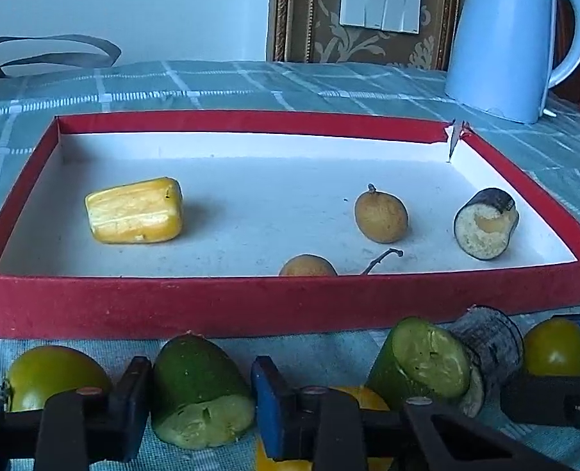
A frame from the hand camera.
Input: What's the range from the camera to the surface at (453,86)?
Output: Roughly 0.64 m.
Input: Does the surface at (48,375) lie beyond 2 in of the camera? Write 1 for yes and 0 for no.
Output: 1
